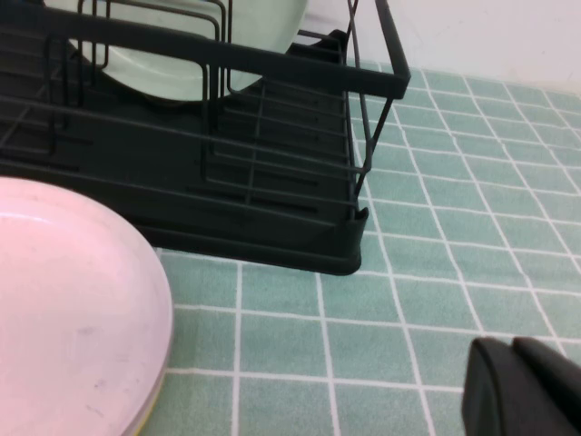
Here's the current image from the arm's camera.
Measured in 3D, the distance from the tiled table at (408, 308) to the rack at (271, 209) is 11.6 cm.
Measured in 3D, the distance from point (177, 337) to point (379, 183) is 22.5 cm.
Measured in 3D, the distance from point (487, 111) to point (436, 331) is 32.4 cm.
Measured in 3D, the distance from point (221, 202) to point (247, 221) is 2.2 cm.
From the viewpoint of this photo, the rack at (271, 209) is 39.1 cm away.
